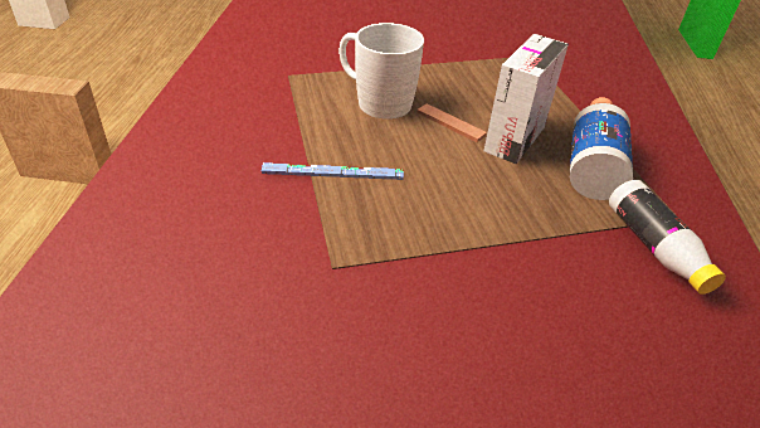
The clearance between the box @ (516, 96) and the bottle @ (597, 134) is 3.8 cm.
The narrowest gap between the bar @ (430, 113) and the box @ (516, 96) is 1.3 cm.
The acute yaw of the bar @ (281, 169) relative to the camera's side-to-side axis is 0 degrees.
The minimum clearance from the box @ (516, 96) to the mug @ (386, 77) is 12.2 cm.
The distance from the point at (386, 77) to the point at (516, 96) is 17.5 cm.
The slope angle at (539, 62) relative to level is 1 degree.
